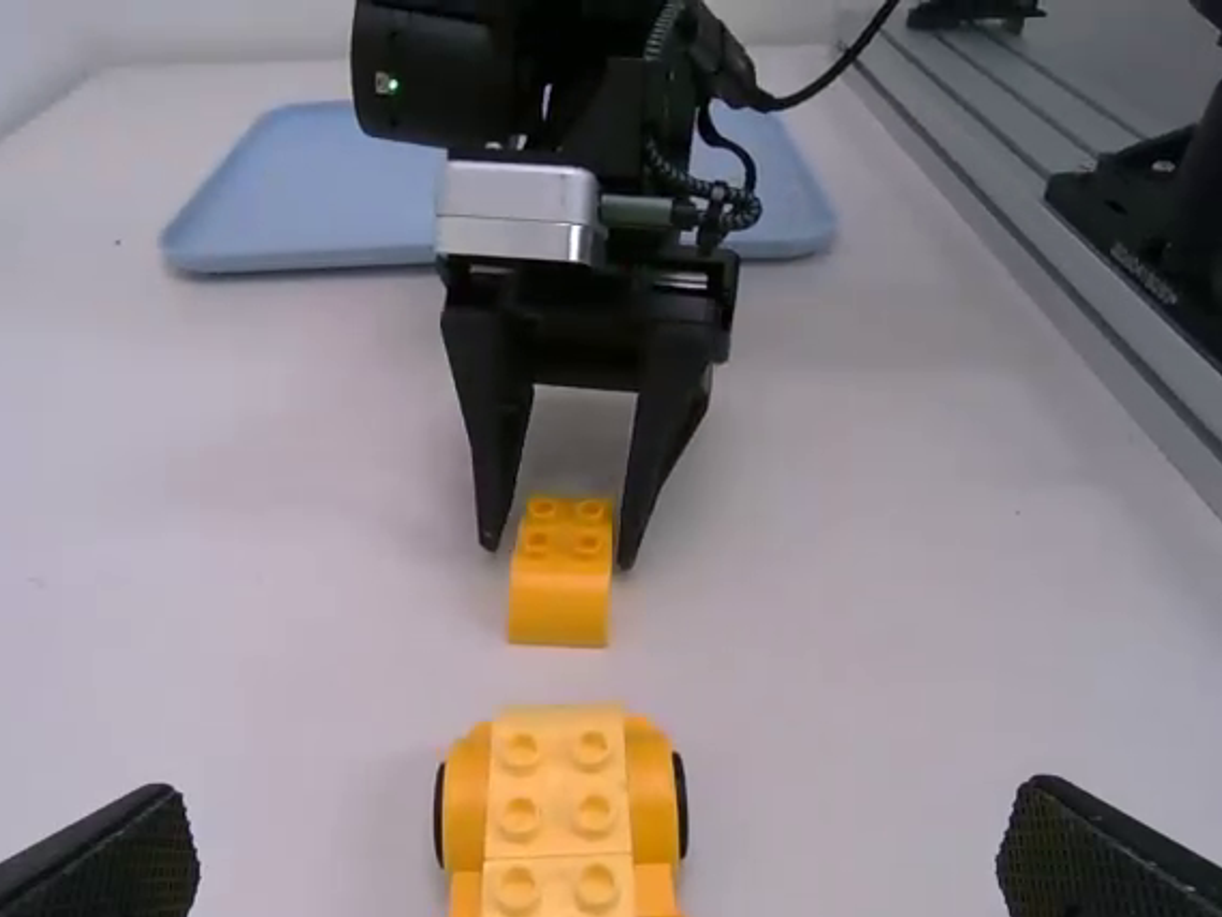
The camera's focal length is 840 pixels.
the yellow block at (561, 563) measured width: 3cm.
the yellow block at (561, 563) len: 5cm.
the yellow block at (561, 563) observed depth: 26cm.
